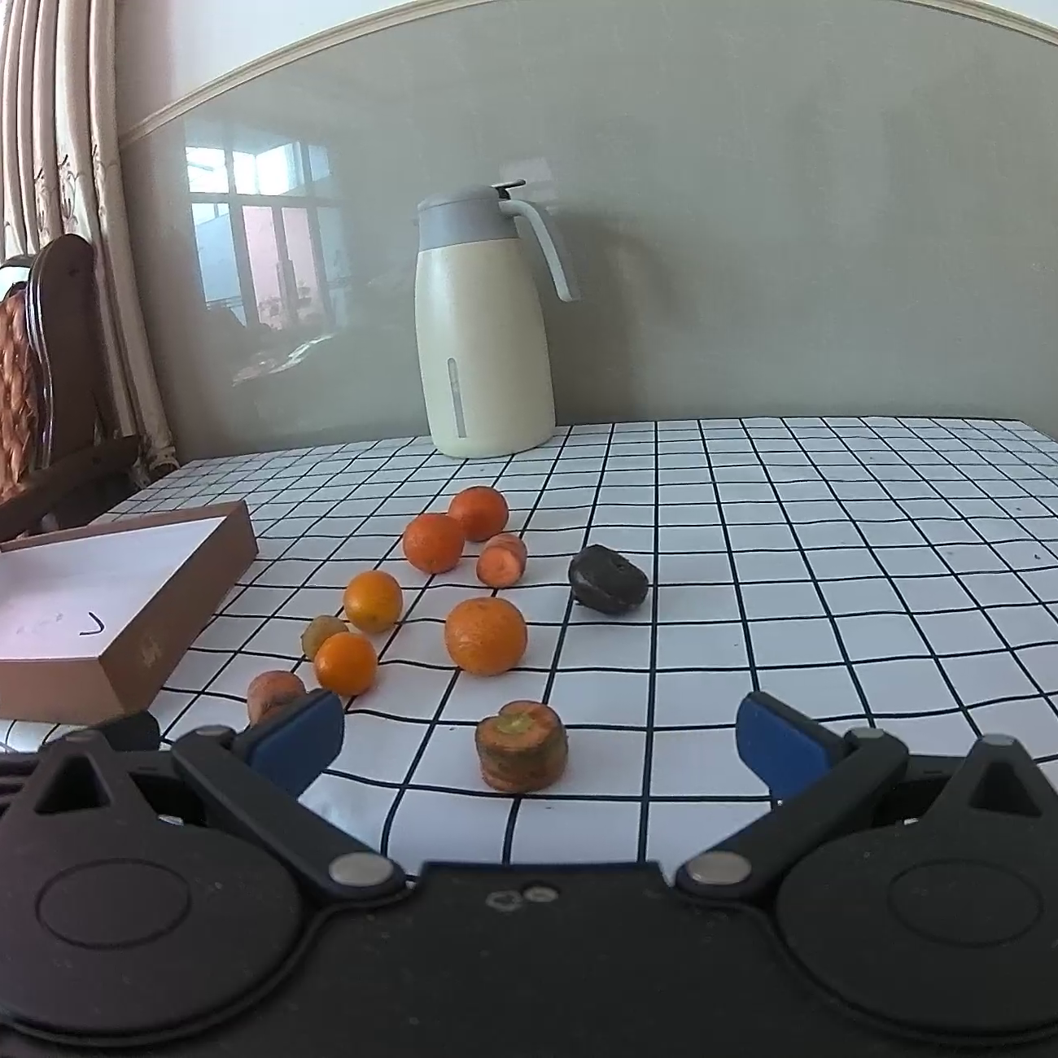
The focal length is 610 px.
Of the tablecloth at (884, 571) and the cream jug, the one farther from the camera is the cream jug.
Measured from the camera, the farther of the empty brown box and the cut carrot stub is the empty brown box.
